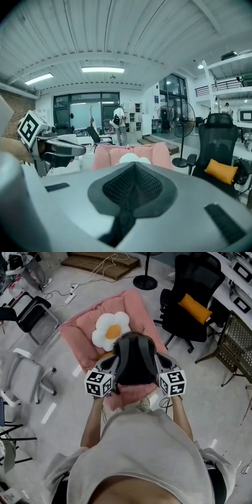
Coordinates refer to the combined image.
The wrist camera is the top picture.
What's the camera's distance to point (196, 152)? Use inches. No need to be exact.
Approx. 52 in

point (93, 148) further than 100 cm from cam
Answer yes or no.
Yes

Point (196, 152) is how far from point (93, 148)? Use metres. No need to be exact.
Approx. 3.48 m

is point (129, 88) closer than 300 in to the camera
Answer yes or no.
Yes

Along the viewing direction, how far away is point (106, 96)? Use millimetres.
Approx. 3753 mm

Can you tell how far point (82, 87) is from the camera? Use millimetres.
Approx. 3171 mm

